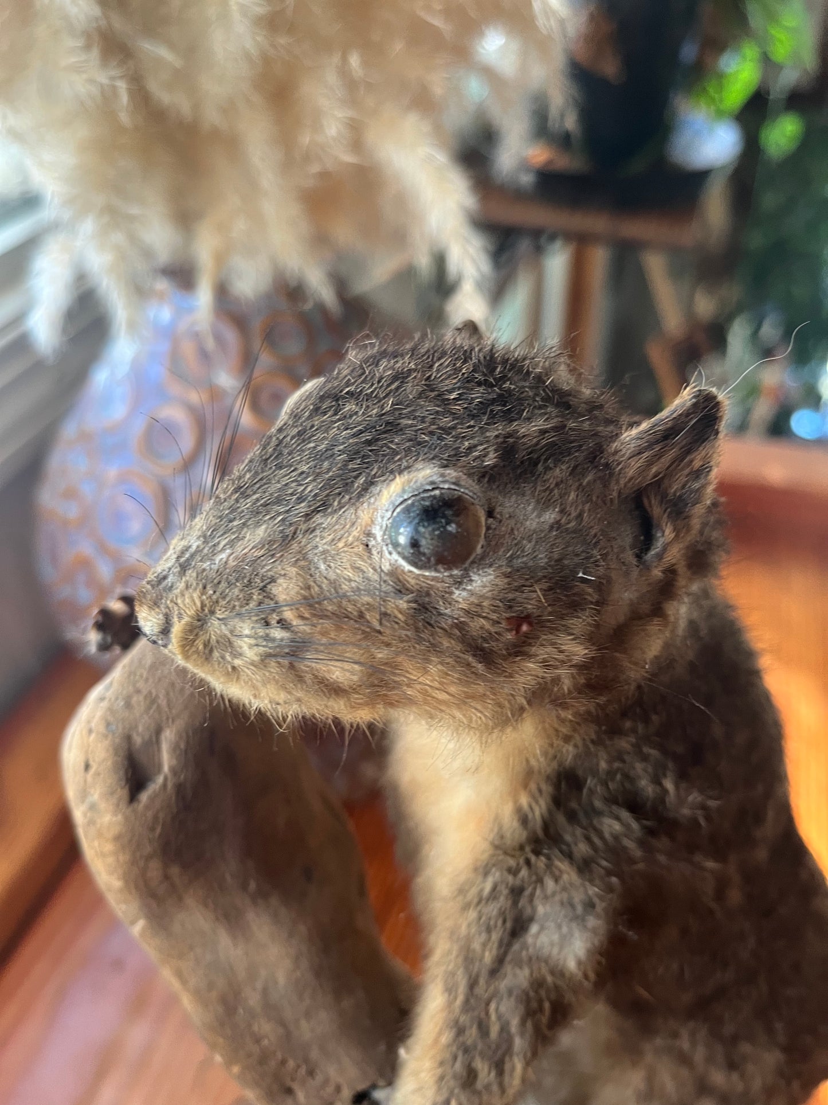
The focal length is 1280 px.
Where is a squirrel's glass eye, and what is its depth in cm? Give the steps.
Pixel: (436, 529)
Edges: (385, 539), (485, 519)
Size in the image = √((485 - 385)² + (539 - 519)²) = 102 px
True size ≈ 1.1 cm
Depth = focal length · true size / size in the image = 1280 · 1.1 / 102 = 13.8 cm
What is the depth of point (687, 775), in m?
0.168
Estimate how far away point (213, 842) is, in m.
0.168
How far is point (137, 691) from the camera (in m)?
0.168
